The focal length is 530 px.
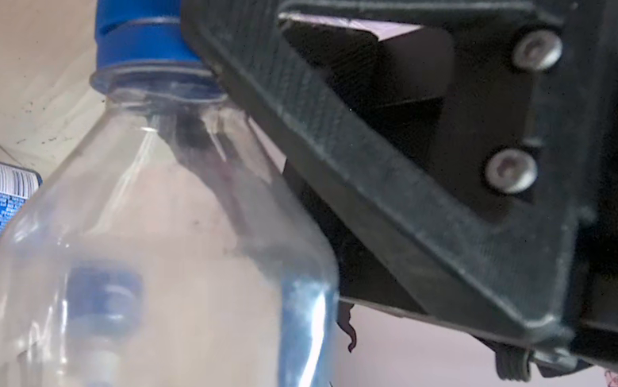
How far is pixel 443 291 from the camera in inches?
3.94

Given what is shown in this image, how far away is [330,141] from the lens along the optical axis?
0.087 meters

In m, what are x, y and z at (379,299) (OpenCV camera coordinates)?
(0.015, 0.023, 0.131)

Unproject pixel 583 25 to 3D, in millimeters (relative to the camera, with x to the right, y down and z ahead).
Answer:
(44, -26, 107)

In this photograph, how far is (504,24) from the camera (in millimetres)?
108

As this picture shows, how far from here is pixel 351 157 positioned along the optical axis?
0.089m

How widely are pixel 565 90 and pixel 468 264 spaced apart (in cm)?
3.4

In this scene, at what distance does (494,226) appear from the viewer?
9.8cm

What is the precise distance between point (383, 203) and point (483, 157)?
27mm

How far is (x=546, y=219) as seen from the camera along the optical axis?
10.2cm

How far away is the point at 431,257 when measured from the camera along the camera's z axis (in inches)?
3.70

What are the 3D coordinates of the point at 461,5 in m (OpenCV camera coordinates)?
(0.023, -0.029, 0.099)

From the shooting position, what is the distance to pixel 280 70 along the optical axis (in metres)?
0.084

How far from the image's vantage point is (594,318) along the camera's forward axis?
11.1 centimetres
